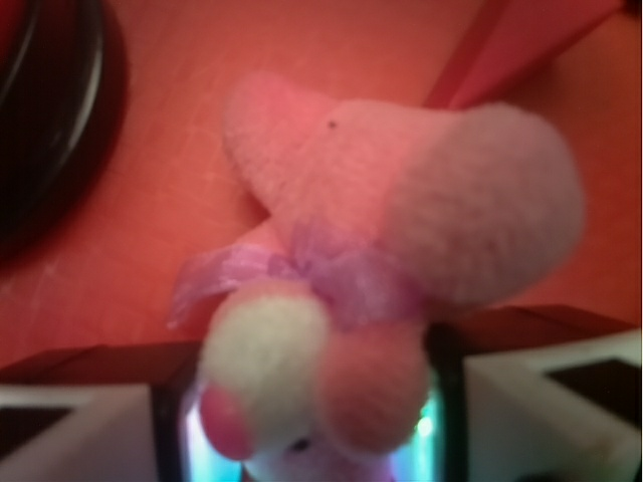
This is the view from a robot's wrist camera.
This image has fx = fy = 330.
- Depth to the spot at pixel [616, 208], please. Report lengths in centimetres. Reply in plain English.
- The range from the camera to the spot at pixel [616, 208] is 8.6 centimetres.
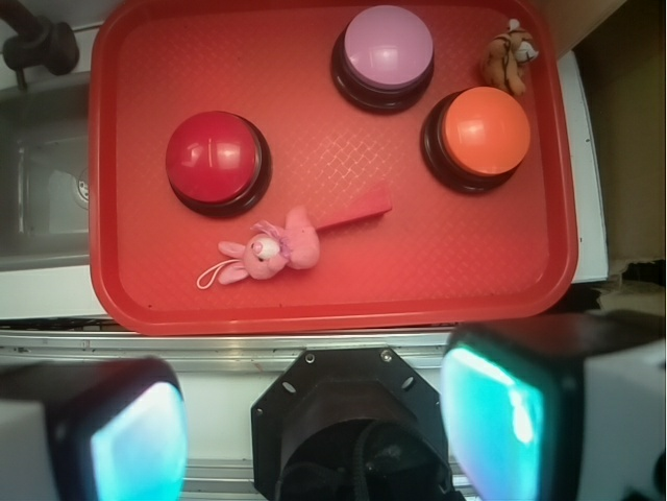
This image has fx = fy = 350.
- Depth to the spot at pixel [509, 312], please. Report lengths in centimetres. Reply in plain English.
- The range from the camera to the spot at pixel [509, 312] is 28.1 centimetres.
